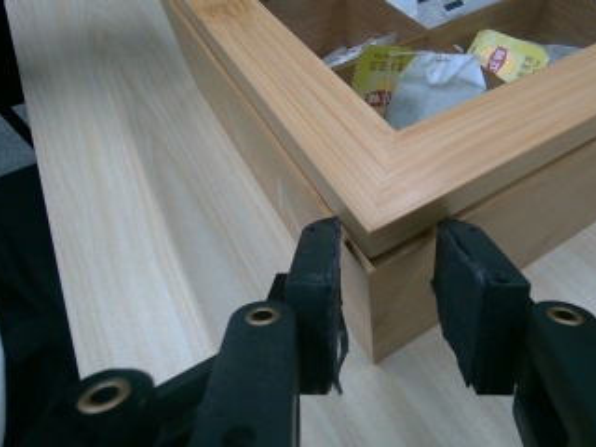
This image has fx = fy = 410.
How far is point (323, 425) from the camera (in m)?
0.149
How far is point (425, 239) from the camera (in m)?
0.089
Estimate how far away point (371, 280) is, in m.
0.089
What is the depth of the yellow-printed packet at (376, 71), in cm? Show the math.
Actual size ≈ 1.6 cm
Opposite edges: (356, 61), (394, 81)
Apparent size = √((394 - 356)² + (81 - 61)²) = 43 px
Distance from the camera = focal length × actual size / apparent size = 410 × 1.6 / 43 = 15.3 cm
